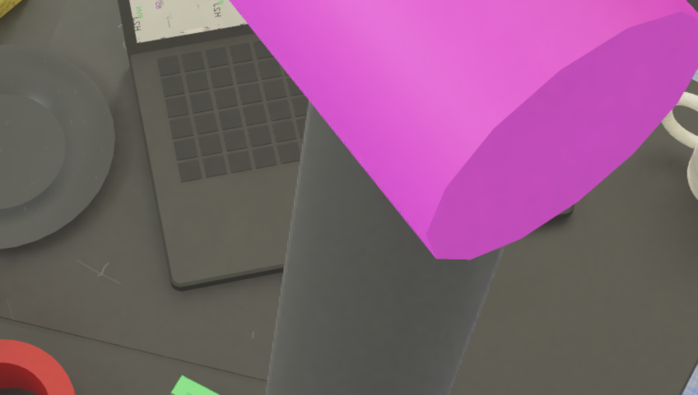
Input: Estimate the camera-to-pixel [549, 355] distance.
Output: 1.20 metres
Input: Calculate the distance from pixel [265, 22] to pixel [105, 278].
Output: 0.75 metres
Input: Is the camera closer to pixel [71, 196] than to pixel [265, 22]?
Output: no
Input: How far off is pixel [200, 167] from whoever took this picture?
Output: 1.25 metres
